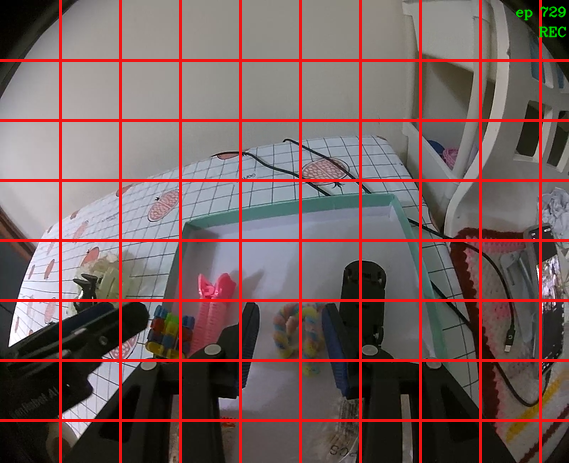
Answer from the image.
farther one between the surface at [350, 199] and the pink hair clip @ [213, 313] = The surface at [350, 199].
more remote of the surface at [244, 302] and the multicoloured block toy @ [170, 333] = The surface at [244, 302].
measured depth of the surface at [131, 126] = 342 millimetres.
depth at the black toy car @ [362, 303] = 152 millimetres.
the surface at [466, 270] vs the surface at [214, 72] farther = The surface at [214, 72].
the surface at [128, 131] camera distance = 350 millimetres.
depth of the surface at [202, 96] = 326 millimetres.
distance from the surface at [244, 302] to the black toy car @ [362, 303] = 106 millimetres.
